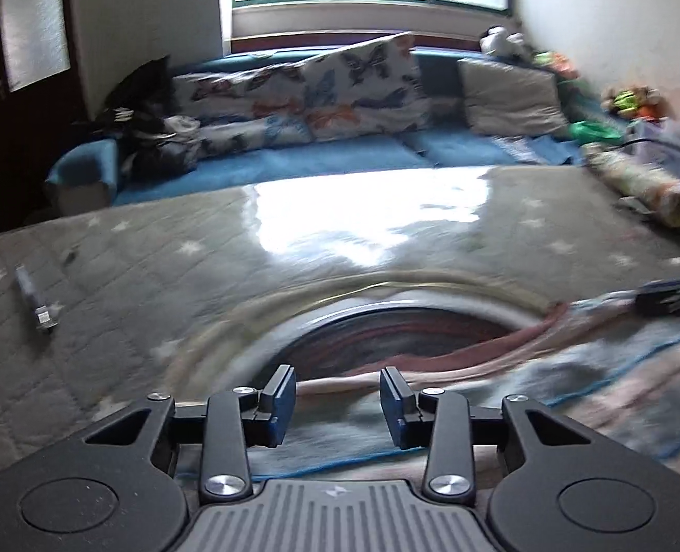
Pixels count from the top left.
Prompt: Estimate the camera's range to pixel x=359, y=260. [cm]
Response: 30.7 cm.

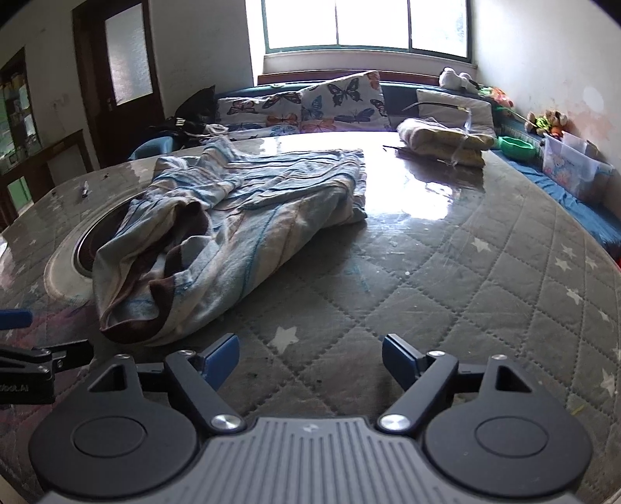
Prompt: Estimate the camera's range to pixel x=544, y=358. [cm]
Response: 14.3 cm.

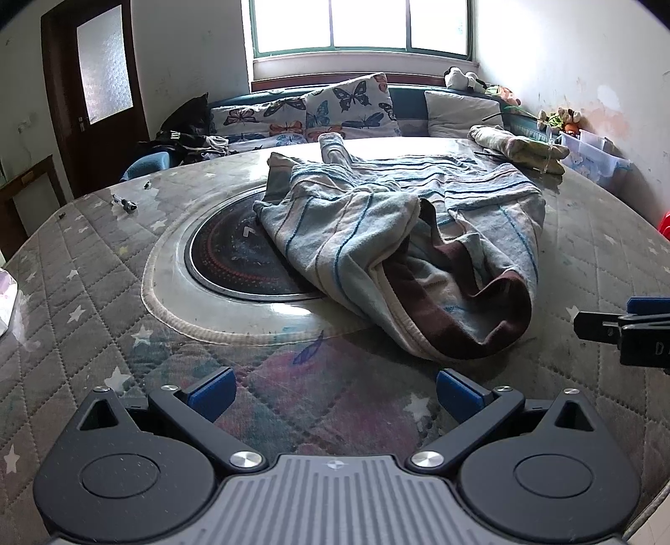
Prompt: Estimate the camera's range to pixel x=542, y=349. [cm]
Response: 17.4 cm.

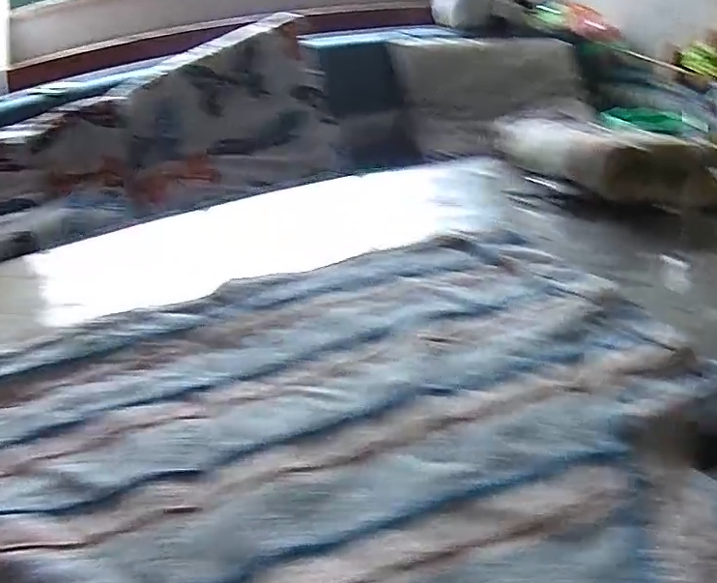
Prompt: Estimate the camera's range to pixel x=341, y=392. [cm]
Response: 31.2 cm.

